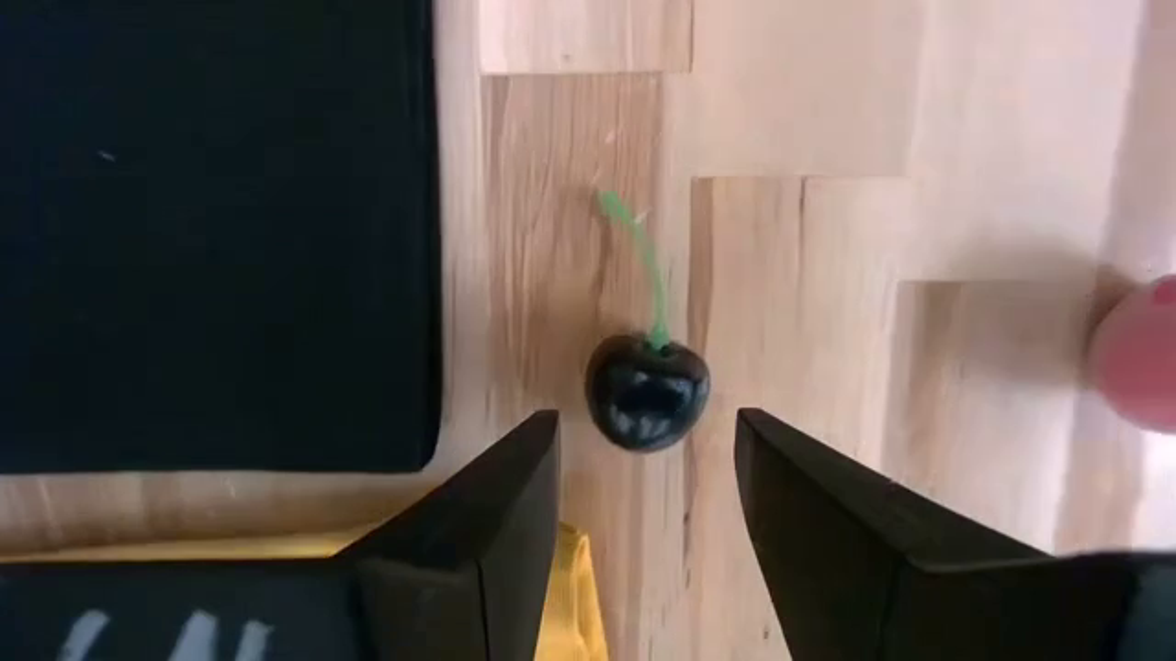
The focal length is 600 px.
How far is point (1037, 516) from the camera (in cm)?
14.4
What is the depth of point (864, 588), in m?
0.06
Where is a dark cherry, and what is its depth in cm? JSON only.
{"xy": [647, 384], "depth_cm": 11.9}
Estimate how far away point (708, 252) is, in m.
0.13
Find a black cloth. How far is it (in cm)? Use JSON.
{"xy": [223, 263], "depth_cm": 11.7}
